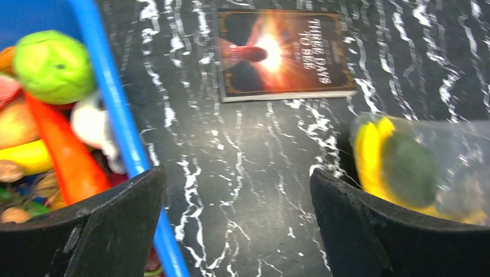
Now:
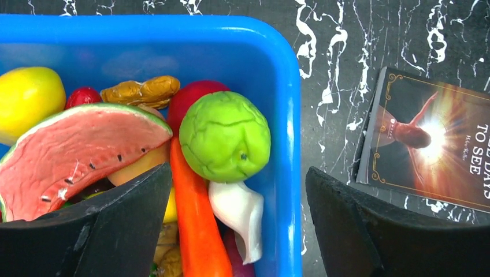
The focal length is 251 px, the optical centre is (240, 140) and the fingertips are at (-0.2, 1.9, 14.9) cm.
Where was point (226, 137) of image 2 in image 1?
[35, 52]
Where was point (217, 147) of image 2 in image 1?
[30, 61]
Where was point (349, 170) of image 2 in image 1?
[213, 95]
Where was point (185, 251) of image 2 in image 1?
[58, 171]
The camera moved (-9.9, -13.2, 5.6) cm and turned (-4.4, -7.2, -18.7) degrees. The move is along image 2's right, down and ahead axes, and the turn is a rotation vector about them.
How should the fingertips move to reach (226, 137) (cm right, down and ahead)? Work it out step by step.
Same point in image 1: (35, 52)
Lens distortion: small
With the camera's turn undone = (35, 52) rotated by (4.4, 7.2, 18.7) degrees = (115, -16)
Parallax in y = -16 - 137 = -153 px
Pixels from centre = -16 - 140 = -156 px
Depth = (focal length · move down - pixels from centre · move ahead) / parallax = (251 · (-13.2) - (-156) · 5.6) / (-153) = (-3313.2 - (-873.6)) / (-153) = -2439.6 / (-153) = 15.9 cm
Right of the camera = (x - centre x) · depth / focal length = (226 - 240) · 15.9 / 251 = -0.9 cm
Down from the camera = (y - centre y) · depth / focal length = (137 - 140) · 15.9 / 251 = -0.2 cm
From the fingertips = (right, down, depth) - fingertips = (-0.9, -0.2, 15.9) - (-0.2, 1.9, 14.9) = (-0.7, -2.1, 1.0) cm
Between the fingers? no
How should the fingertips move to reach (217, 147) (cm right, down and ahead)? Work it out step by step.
Same point in image 1: (30, 61)
Lens distortion: small
With the camera's turn undone = (30, 61) rotated by (4.4, 7.2, 18.7) degrees = (108, -9)
Parallax in y = -9 - 147 = -156 px
Pixels from centre = -9 - 140 = -149 px
Depth = (focal length · move down - pixels from centre · move ahead) / parallax = (251 · (-13.2) - (-149) · 5.6) / (-156) = (-3313.2 - (-834.4)) / (-156) = -2478.8 / (-156) = 15.9 cm
Right of the camera = (x - centre x) · depth / focal length = (217 - 240) · 15.9 / 251 = -1.5 cm
Down from the camera = (y - centre y) · depth / focal length = (147 - 140) · 15.9 / 251 = 0.4 cm
From the fingertips = (right, down, depth) - fingertips = (-1.5, 0.4, 15.9) - (-0.2, 1.9, 14.9) = (-1.3, -1.5, 1.0) cm
Between the fingers? no
